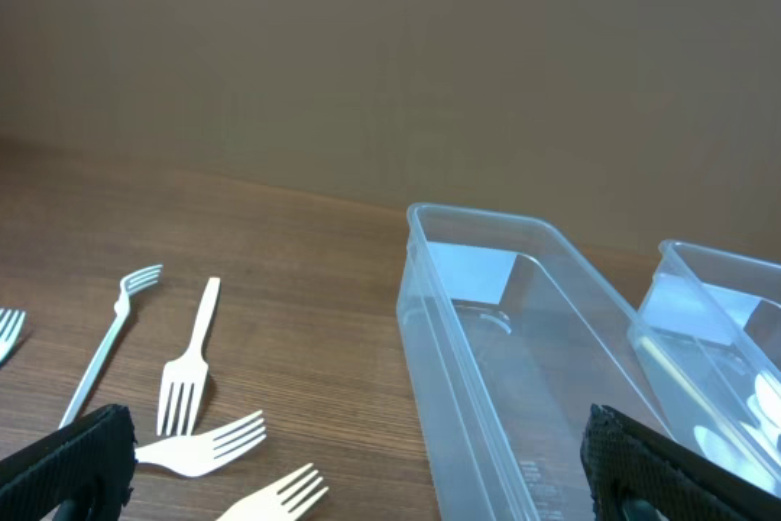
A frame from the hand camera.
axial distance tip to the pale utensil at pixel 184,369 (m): 0.18
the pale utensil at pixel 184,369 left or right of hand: left
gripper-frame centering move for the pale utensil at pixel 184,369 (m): 0.12 to the left, 0.13 down
